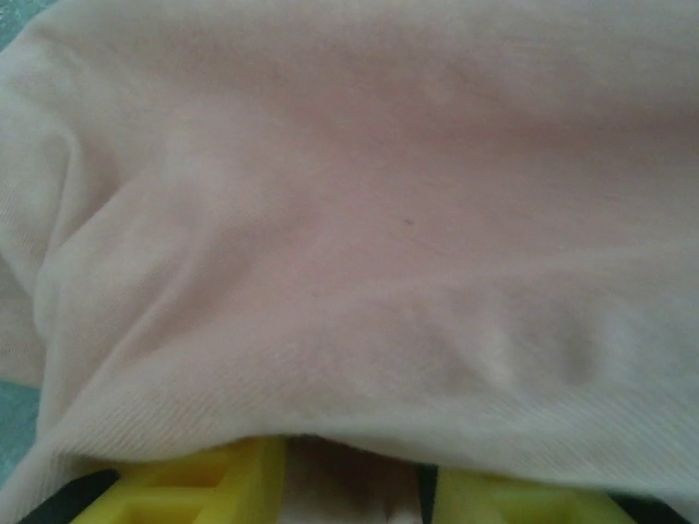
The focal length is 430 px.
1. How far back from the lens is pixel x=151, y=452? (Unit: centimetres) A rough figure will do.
7 centimetres
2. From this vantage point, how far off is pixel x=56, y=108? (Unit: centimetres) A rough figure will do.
14 centimetres
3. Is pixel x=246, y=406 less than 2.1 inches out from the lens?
No
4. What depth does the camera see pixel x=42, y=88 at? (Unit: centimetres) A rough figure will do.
15 centimetres
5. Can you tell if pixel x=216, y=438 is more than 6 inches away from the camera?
No
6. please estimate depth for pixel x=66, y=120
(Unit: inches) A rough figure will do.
6 inches
